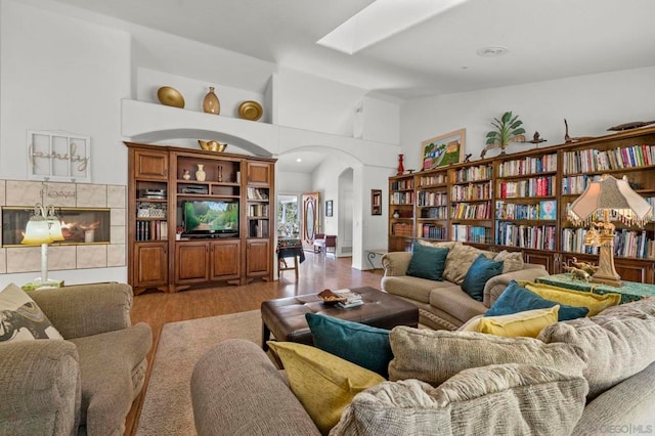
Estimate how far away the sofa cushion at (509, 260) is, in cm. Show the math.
Opposite edges: (494, 259), (523, 259)
True span ≈ 28.1 cm
Span in pixels = 523 - 494 = 29 px
Focal length ≈ 290 px
Distance = focal length * true span / span in pixels = 290 * 28.1 / 29 = 281.0 cm
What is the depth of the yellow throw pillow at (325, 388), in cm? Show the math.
Opposite edges: (268, 341), (340, 418)
True span ≈ 29.4 cm
Span in pixels = sqrt((340 - 268)^2 + (418 - 341)^2) = 105 px
Distance = focal length * true span / span in pixels = 290 * 29.4 / 105 = 81.2 cm
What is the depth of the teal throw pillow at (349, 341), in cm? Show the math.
Opposite edges: (311, 334), (392, 355)
True span ≈ 27.6 cm
Span in pixels = sqrt((392 - 311)^2 + (355 - 334)^2) = 84 px
Distance = focal length * true span / span in pixels = 290 * 27.6 / 84 = 95.3 cm
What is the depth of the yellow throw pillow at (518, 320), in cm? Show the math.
Opposite edges: (476, 329), (558, 315)
True span ≈ 29.3 cm
Span in pixels = sqrt((558 - 476)^2 + (329 - 315)^2) = 83 px
Distance = focal length * true span / span in pixels = 290 * 29.3 / 83 = 102.4 cm
